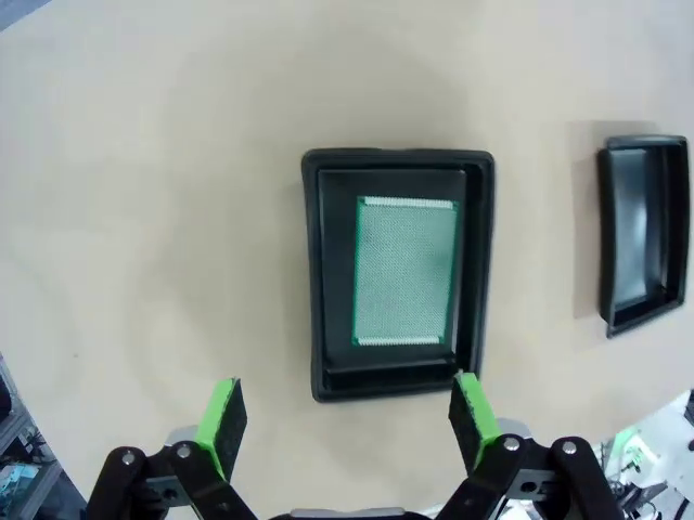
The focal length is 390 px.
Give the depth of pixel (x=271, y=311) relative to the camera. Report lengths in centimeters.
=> ~30.4 centimeters
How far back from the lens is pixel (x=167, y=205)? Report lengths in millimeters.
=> ~273 millimeters
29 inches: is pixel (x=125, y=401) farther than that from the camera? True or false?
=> false
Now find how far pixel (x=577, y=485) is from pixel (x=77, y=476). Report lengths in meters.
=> ~0.497 meters
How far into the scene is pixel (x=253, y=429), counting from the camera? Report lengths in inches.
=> ~13.1 inches
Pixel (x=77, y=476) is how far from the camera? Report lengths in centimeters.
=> ~33.3 centimeters
